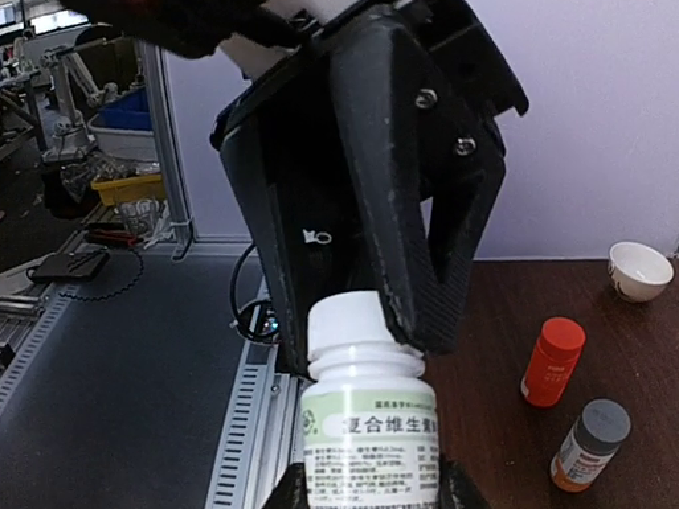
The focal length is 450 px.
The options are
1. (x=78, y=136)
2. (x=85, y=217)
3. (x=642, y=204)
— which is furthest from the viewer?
(x=78, y=136)

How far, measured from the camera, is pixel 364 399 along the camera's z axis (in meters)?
0.079

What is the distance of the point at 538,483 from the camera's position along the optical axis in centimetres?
40.7

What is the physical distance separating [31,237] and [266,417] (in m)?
2.616

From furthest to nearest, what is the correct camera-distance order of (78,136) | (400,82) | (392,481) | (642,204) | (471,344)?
(78,136), (642,204), (471,344), (400,82), (392,481)

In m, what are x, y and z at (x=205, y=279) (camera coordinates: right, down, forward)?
(-0.219, 0.042, 0.713)

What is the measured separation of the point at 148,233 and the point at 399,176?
81.7 centimetres

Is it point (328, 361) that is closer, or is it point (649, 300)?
point (328, 361)

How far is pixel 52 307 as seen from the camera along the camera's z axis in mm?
655

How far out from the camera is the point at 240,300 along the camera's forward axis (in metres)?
0.674

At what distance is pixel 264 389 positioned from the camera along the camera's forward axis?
534 millimetres

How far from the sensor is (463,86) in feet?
0.427

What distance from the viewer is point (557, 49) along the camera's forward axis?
1.936 feet

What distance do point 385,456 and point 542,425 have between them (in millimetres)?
486

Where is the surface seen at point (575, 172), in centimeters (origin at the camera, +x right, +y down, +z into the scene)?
(41.3, -14.3, 70.5)

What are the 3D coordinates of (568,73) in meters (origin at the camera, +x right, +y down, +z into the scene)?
(0.362, -0.289, 0.610)

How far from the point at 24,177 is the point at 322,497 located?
4.107 m

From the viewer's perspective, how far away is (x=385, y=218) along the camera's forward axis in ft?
0.299

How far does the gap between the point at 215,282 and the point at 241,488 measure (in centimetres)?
36.3

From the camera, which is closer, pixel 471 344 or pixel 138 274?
pixel 471 344

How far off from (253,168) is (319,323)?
0.053 meters

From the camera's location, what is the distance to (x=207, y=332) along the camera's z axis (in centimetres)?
61.6

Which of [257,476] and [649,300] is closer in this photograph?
[257,476]
